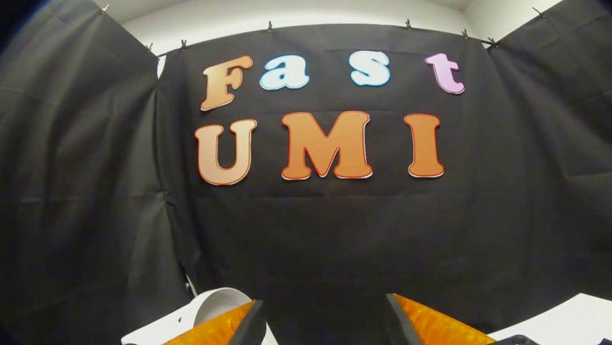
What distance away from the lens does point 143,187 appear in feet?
3.604

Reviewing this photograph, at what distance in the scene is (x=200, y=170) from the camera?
1.133m

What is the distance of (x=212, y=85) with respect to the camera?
1.182m

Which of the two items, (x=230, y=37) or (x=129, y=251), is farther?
(x=230, y=37)

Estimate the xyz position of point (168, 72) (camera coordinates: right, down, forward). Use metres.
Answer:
(-0.832, -0.715, 1.251)

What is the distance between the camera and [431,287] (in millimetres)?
918

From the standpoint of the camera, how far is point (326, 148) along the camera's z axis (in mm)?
1046

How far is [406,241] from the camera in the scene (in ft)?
3.149

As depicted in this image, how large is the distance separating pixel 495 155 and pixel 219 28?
5.812 feet

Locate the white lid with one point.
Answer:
[220,302]

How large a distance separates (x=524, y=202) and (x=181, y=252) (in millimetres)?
1759

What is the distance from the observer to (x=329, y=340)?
38.13 inches

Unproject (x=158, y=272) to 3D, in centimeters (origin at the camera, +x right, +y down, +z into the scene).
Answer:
(-77.5, 55.0, 104.2)

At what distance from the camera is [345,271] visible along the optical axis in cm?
98.6

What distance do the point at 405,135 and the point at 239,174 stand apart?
2.453 ft

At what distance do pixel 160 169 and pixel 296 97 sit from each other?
0.807 metres
